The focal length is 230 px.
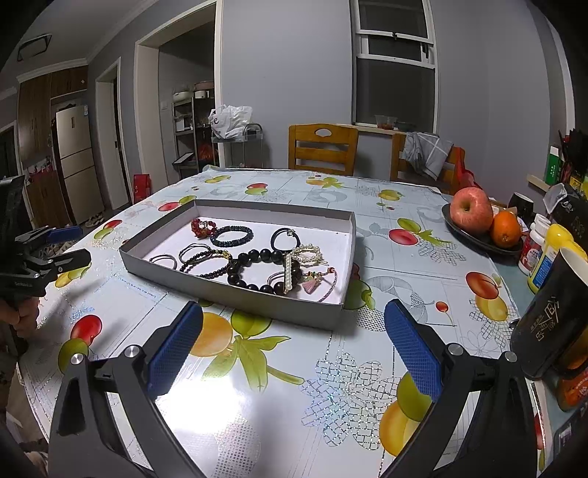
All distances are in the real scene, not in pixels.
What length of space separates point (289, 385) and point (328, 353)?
0.147ft

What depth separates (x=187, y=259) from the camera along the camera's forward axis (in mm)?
291

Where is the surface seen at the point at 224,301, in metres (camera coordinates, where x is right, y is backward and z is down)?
(-0.067, -0.214, 0.060)

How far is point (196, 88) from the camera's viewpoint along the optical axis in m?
2.099

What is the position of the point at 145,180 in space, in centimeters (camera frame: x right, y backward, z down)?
(-153.2, -196.2, -63.8)

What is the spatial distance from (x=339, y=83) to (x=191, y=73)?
2.262 metres

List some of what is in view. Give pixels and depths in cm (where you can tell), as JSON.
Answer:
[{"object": "dark plate", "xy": [474, 235], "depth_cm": 30.3}, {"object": "dark teal bead bracelet", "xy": [232, 235]}, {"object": "black mug", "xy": [551, 316]}, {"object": "shallow grey box tray", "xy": [235, 294], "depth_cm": 20.0}, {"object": "orange", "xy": [506, 228]}, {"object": "pearl clip", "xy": [288, 272], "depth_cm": 24.1}]

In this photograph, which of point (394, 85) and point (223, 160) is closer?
point (394, 85)

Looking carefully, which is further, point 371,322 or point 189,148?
point 189,148

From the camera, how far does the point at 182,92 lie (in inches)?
78.78

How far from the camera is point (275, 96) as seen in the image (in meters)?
1.248

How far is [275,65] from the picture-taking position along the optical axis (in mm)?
1132

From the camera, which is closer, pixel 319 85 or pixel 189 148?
pixel 319 85

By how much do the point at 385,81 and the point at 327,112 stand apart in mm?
443

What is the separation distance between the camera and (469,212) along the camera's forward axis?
0.298 meters

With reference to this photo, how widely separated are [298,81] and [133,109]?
1.829 meters

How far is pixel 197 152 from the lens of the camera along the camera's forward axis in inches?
92.40

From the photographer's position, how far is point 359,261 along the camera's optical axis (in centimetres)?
29.0
